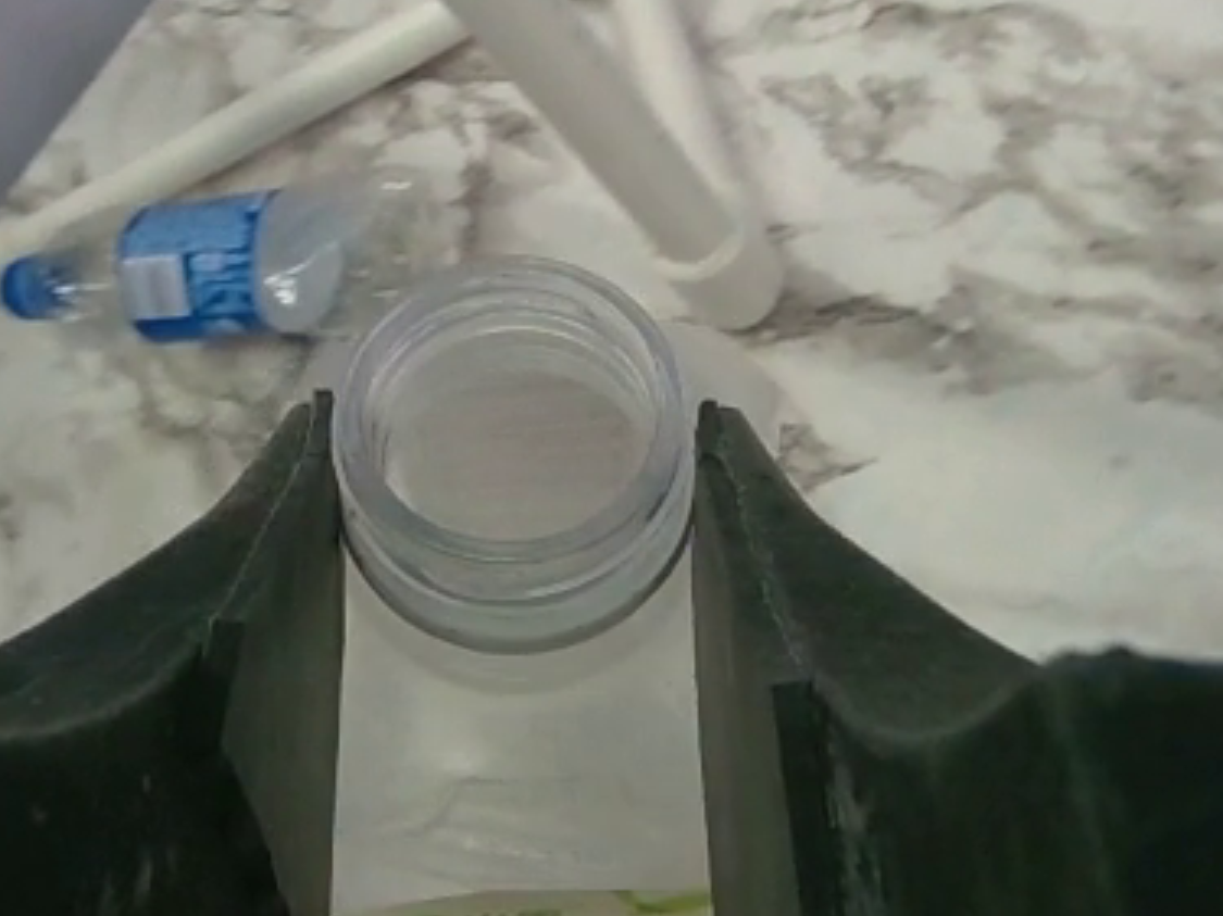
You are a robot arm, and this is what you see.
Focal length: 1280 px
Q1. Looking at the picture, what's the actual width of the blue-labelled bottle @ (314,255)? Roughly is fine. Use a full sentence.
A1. The real-world width of the blue-labelled bottle @ (314,255) is close to 6 cm.

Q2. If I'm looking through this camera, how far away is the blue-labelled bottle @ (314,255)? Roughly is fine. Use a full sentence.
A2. From the lens, the blue-labelled bottle @ (314,255) is about 53 cm away.

